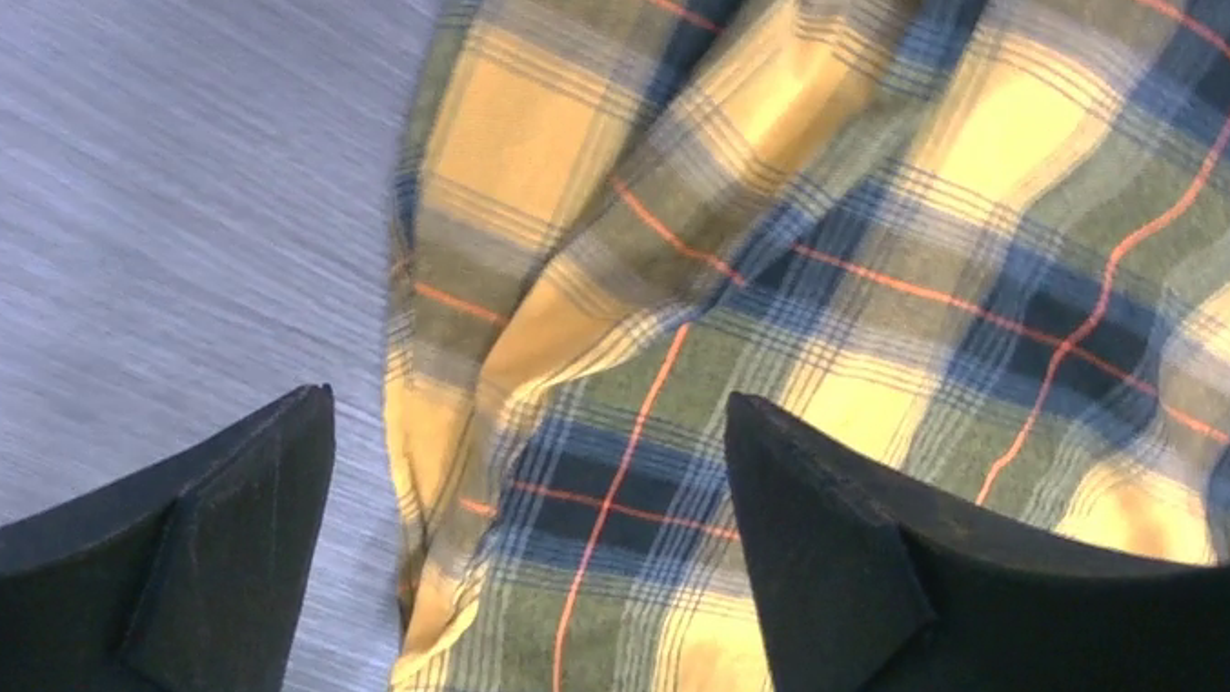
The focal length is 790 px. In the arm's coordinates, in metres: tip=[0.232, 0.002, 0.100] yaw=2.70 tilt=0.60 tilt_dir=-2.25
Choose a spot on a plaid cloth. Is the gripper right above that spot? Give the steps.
Plaid cloth: pixel (859, 132)
Going straight down, the gripper lands at: (483, 288)
Error right in the image ≈ 0.111 m
Error up in the image ≈ 0.045 m
Image right, in the arm's axes = (cos(yaw), sin(yaw)) = (cos(2.70), sin(2.70)) = (-0.904, 0.427)
Image up, in the arm's axes = (-sin(yaw), cos(yaw)) = (-0.427, -0.904)
Move = error right * image right + error up * image up = 0.111 * (-0.904, 0.427) + 0.045 * (-0.427, -0.904) = (-0.120, 0.007) m
Target = tip + move = (0.232, 0.002) + (-0.120, 0.007) = (0.112, 0.009) m
Length of the move = sqrt((-0.120)^2 + 0.007^2) = 0.120 m
Lined up (within 0.02 m)? 0.120 >= 0.02, so no
